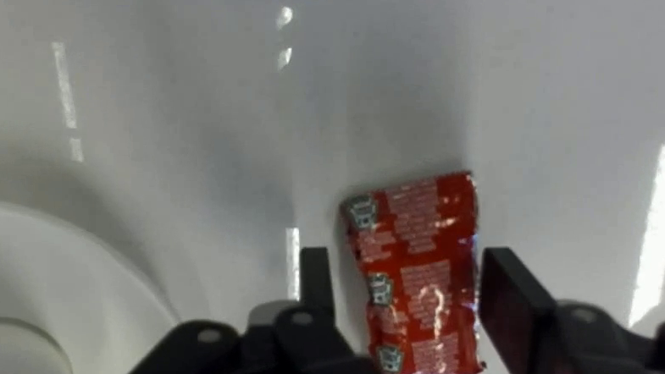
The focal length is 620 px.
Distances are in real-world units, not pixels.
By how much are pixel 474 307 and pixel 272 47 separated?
0.299 ft

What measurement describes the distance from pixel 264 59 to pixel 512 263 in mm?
81

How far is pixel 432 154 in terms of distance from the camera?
0.171 m

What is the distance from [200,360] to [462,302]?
0.091 metres

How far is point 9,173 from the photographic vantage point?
16.8 cm

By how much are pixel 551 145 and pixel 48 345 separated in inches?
5.99

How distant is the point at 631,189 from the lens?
17.7 cm

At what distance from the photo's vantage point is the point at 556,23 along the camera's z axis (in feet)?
0.529

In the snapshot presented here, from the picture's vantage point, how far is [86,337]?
17.7 cm

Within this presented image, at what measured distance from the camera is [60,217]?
0.567ft

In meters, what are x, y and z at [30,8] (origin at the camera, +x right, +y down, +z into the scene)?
(-0.076, -0.045, 0.154)

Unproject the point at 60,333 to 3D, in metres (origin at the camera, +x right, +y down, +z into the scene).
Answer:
(-0.079, 0.043, 0.176)

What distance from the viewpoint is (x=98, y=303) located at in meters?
0.173

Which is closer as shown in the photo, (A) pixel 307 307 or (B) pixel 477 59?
(A) pixel 307 307

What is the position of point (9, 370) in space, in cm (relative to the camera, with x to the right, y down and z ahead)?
(-8.2, 4.7, 15.2)

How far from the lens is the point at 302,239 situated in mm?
178

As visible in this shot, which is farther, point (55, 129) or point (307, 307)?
point (55, 129)

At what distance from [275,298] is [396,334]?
3.7 centimetres

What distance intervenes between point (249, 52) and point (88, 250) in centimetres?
6.9

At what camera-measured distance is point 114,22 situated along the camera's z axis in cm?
15.6
